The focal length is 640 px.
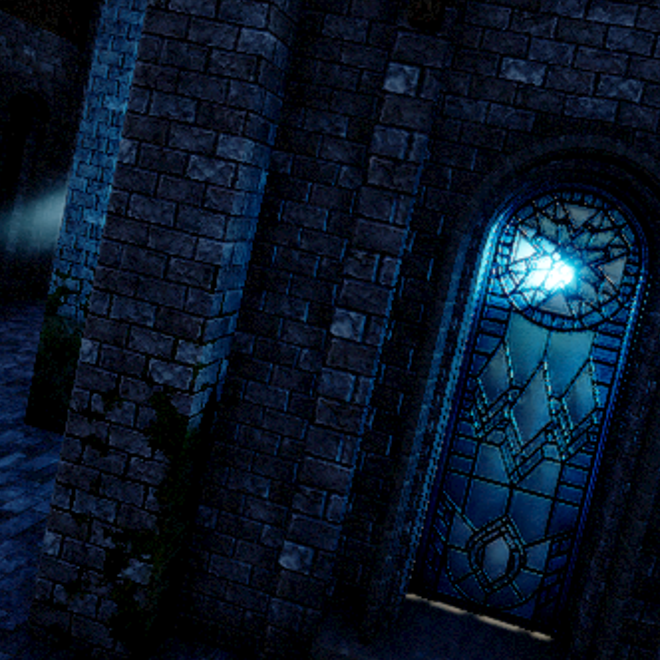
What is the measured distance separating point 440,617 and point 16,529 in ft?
14.1

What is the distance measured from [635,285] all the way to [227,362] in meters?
3.38

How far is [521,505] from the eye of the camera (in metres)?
5.33

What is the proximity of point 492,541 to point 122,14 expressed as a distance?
7.61 meters

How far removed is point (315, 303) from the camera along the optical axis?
17.0 feet

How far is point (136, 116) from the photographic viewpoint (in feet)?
16.0

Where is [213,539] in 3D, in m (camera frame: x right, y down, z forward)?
(-0.91, 1.71, 5.75)

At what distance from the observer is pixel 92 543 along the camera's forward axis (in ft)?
17.9

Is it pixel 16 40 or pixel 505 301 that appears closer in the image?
pixel 505 301

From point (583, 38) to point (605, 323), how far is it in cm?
222

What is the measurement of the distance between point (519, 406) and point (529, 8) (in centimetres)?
315

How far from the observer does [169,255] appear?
195 inches

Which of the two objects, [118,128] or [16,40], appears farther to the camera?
[16,40]

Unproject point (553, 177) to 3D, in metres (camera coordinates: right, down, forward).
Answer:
(1.78, -1.21, 4.76)

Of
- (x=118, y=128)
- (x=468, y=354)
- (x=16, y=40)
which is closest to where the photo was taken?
(x=468, y=354)

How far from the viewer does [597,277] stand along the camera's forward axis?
4870 millimetres

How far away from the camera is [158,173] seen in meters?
4.88

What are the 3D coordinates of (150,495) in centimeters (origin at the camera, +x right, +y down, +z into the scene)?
(-131, 122, 527)

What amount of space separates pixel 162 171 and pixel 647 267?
3.82 meters

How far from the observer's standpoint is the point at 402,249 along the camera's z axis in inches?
192

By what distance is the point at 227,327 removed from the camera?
5273 millimetres

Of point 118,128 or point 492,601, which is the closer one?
point 492,601

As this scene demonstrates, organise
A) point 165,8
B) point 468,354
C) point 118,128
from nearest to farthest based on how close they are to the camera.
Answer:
point 165,8 → point 468,354 → point 118,128
